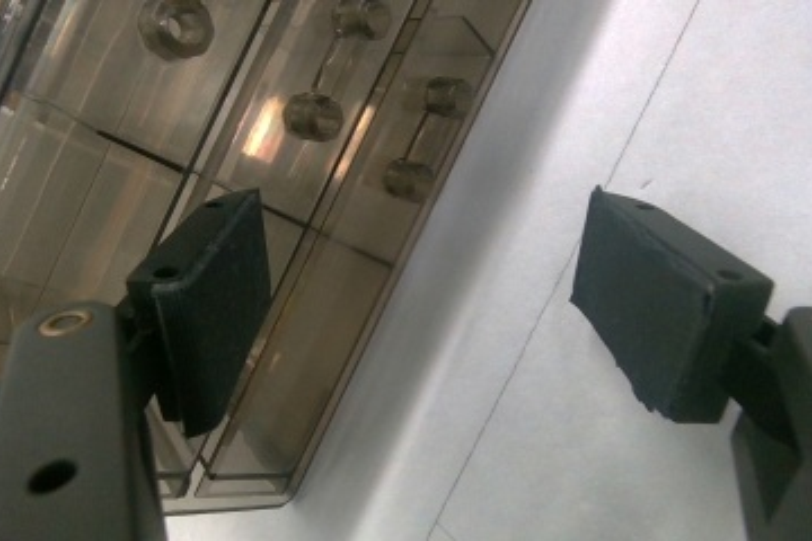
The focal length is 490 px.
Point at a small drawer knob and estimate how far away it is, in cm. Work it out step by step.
Location: (314, 113)
Edges: (283, 116), (341, 116)
Size in the image = 341 - 283 = 58 px
Actual size: about 1.4 cm
Distance = focal length * actual size / size in the image = 490 * 1.4 / 58 = 11.8 cm
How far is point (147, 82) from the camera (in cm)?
9.1
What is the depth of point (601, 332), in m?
0.094
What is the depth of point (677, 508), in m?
0.090
